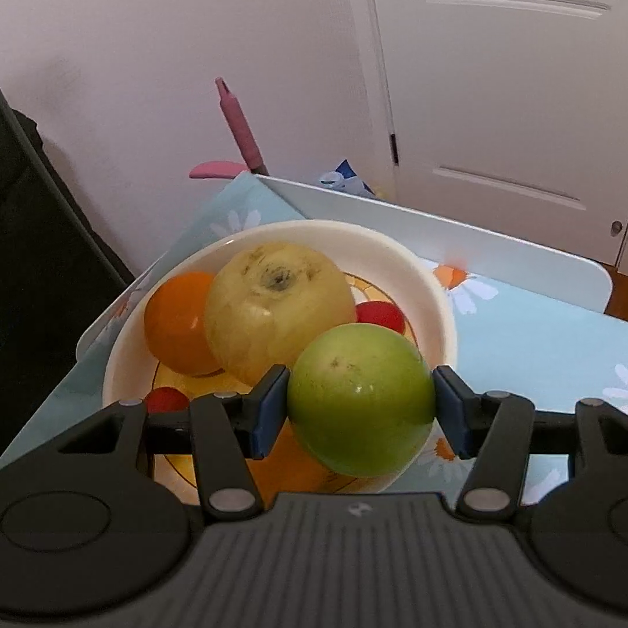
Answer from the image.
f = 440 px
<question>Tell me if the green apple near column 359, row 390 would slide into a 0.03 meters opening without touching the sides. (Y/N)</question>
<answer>N</answer>
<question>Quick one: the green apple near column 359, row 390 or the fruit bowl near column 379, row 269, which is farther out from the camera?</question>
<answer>the fruit bowl</answer>
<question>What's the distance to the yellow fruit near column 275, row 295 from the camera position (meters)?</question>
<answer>0.178 meters</answer>
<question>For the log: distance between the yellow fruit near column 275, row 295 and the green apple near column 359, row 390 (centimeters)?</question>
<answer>7.8 centimeters</answer>
